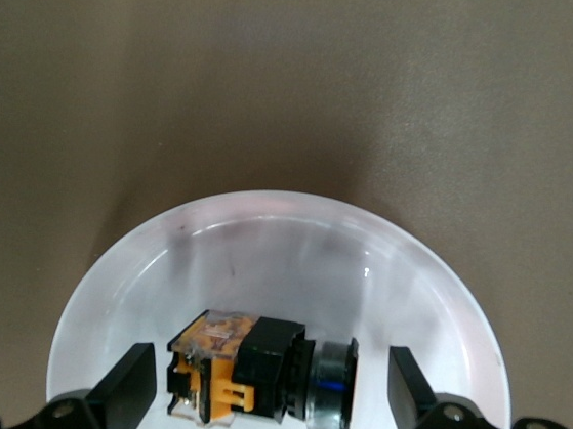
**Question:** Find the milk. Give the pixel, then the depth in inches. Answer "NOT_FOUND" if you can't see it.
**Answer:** NOT_FOUND

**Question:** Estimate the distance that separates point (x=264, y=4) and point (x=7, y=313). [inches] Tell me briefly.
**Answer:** About 7.0 inches, straight-line.

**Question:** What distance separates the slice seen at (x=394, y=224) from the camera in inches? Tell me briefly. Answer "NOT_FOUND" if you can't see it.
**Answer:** NOT_FOUND

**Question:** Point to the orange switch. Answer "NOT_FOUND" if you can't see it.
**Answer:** (x=263, y=373)

